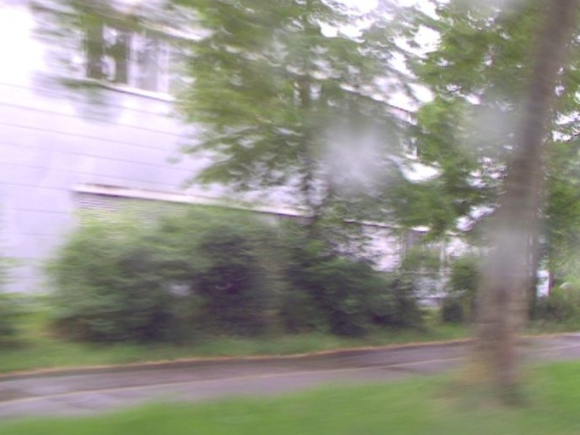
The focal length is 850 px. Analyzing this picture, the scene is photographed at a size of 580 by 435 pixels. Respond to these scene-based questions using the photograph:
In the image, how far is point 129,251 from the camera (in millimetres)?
15353

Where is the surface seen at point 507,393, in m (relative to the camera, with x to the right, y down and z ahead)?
(2.43, 1.92, 9.66)

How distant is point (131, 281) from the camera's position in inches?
574

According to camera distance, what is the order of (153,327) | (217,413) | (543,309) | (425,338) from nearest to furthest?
1. (217,413)
2. (153,327)
3. (425,338)
4. (543,309)

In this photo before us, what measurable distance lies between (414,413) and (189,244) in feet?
25.9

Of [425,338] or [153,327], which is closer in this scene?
[153,327]

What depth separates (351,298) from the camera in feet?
60.5

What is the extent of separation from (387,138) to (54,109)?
9.29 meters

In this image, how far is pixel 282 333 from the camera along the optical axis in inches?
680

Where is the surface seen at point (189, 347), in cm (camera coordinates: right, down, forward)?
(-177, 222, 1478)

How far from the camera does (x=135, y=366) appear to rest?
44.1 feet

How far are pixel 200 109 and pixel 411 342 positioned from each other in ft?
34.1

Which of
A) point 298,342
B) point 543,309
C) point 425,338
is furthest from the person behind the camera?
point 543,309

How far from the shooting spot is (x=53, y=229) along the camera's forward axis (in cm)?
2263

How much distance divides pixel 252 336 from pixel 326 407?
22.7ft

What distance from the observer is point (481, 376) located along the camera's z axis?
959 cm

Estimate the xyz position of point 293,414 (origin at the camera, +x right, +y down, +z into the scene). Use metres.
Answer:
(0.03, 1.83, 8.07)

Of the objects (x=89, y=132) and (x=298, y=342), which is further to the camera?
(x=89, y=132)

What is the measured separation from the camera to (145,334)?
585 inches

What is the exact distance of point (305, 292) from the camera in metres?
18.3

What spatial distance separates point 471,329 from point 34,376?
614 cm

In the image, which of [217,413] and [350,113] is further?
[350,113]

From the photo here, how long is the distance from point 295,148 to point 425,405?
11166 millimetres
